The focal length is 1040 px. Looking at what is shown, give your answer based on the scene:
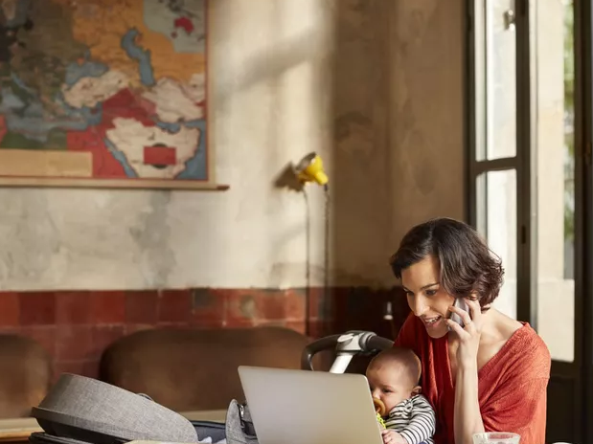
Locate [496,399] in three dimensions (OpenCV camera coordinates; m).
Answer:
(0.56, 0.50, 2.89)

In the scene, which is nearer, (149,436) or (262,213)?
(149,436)

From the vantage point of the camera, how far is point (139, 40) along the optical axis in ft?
19.4

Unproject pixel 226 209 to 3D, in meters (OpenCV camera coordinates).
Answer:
(-0.41, -0.08, 6.08)

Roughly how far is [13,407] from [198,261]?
4.45 feet

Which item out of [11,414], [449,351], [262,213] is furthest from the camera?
[262,213]

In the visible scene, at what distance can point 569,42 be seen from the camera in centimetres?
512

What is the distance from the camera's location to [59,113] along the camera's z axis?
18.9 feet

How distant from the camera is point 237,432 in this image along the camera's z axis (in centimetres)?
322

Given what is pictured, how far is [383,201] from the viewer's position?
639cm

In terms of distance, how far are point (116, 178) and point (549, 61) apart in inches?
96.1

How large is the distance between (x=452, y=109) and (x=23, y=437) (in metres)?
2.93

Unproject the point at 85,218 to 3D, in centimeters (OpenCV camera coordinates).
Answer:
(-117, -2, 581)

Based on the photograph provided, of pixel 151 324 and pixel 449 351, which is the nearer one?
pixel 449 351

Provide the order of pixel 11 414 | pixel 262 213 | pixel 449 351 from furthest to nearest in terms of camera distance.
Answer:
pixel 262 213 → pixel 11 414 → pixel 449 351

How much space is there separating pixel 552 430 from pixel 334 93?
2437 millimetres

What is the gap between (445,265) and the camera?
115 inches

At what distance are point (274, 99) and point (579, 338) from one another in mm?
2368

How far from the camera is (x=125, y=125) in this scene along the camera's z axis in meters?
5.87

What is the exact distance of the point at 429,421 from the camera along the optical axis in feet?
9.53

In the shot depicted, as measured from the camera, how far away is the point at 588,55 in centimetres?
487

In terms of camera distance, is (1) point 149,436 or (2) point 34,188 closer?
(1) point 149,436

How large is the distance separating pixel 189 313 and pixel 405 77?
191 cm
